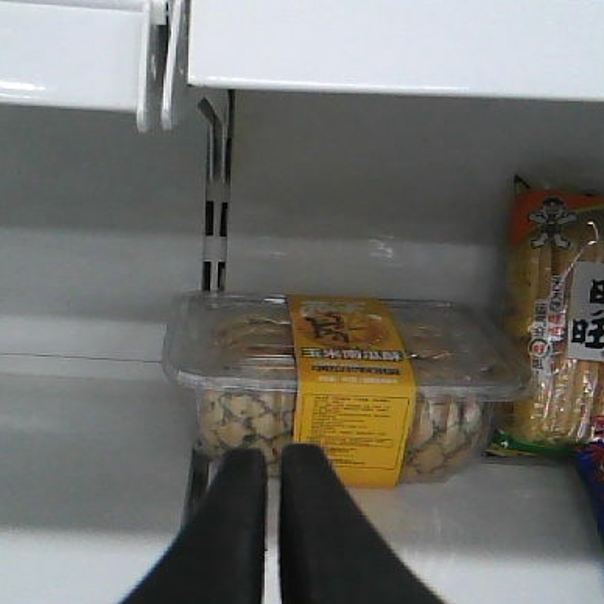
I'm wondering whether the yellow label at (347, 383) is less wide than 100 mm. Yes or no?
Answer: yes
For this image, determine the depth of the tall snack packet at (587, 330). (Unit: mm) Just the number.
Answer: 554
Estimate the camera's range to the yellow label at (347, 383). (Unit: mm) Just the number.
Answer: 470
